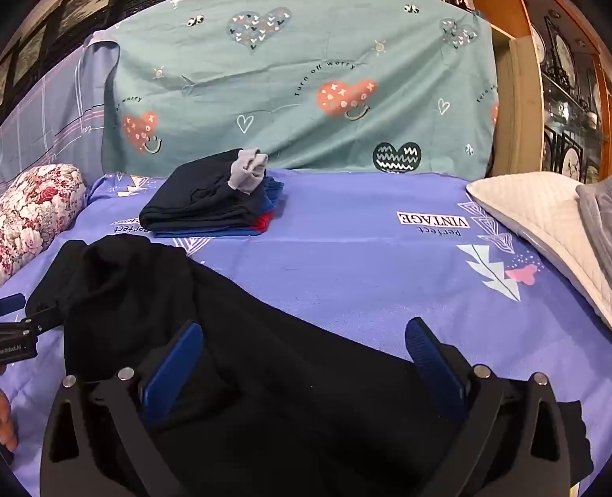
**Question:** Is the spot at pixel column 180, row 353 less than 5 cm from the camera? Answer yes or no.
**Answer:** No

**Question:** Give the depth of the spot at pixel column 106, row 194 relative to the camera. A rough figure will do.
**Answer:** 55 cm

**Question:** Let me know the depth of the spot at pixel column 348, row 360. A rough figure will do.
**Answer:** 19 cm

